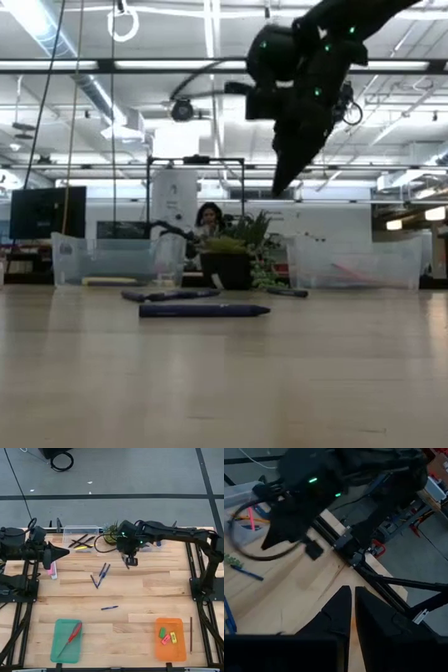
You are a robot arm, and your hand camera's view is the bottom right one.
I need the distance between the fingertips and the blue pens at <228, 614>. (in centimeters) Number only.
41.8
